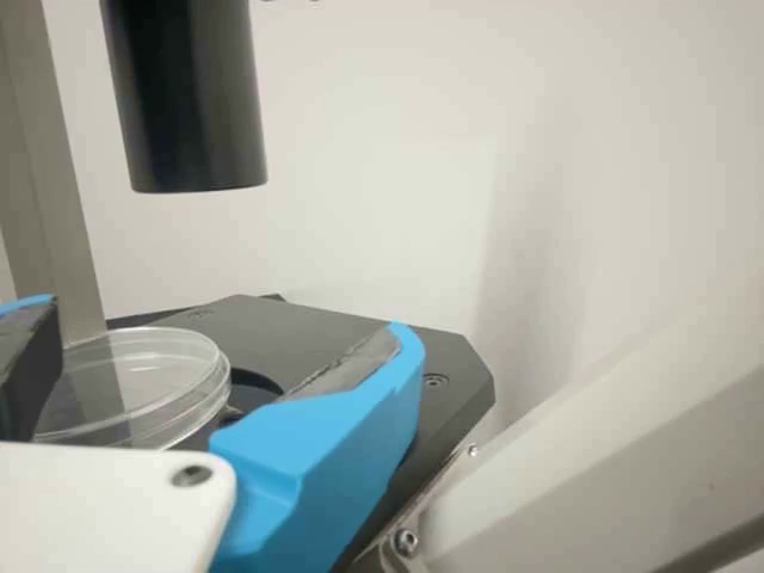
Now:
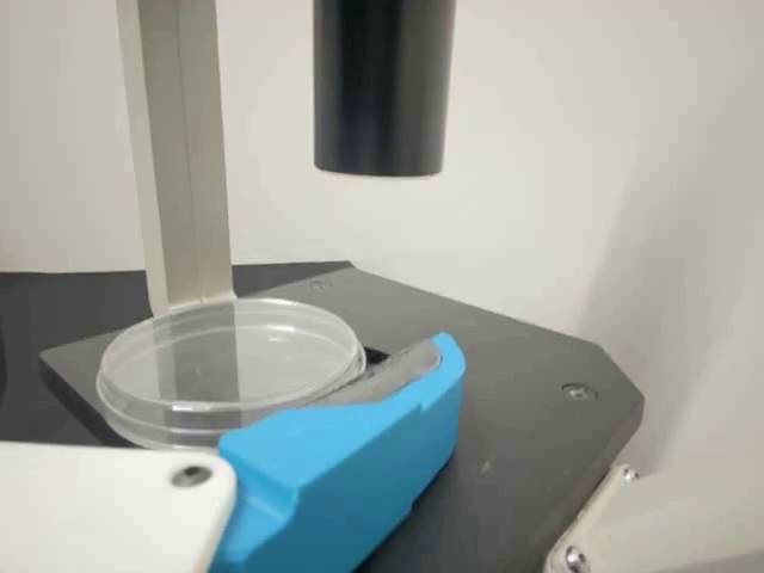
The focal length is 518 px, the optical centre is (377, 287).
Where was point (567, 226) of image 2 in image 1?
[458, 210]
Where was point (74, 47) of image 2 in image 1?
out of view
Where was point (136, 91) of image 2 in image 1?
out of view
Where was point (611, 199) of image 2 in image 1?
[492, 180]
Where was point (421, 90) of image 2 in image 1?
[226, 98]
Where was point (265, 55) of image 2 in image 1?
hidden
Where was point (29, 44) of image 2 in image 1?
out of view
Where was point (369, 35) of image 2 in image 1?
[154, 46]
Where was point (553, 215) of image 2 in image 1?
[444, 201]
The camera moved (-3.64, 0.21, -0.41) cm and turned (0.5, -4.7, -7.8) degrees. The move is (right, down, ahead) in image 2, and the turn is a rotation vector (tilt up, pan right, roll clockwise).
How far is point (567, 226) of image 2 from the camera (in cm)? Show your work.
In image 1: (458, 210)
Lens distortion: small
With the camera's turn undone = (458, 210) rotated by (-0.5, 4.7, 7.8) degrees = (512, 228)
Disparity in x = 512 − 567 = -55 px
Pixels from centre = 512 − 377 = 135 px
Depth = (focal length × move right − pixels from centre × move ahead) ÷ disparity = (518 × (-3.64) − 135 × (-0.41)) ÷ (-55) = (-1885.52 − (-55.35)) ÷ (-55) = -1830.17 ÷ (-55) = 33.3 cm
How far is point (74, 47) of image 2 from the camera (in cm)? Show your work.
In image 1: out of view, so can't triangulate
Depth by eye ≈ 64.8 cm
